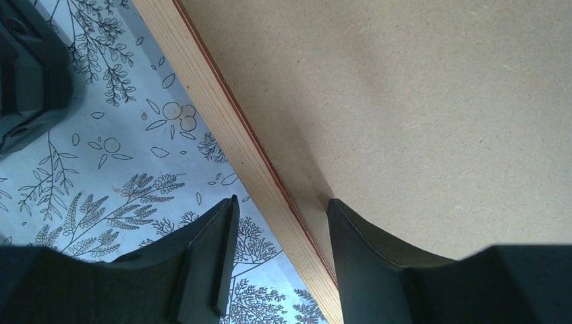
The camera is 14 centimeters above the table.
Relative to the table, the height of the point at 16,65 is 4 centimeters.
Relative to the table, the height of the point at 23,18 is 2 centimeters.
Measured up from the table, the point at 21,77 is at 4 centimeters.
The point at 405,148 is 0 centimeters above the table.
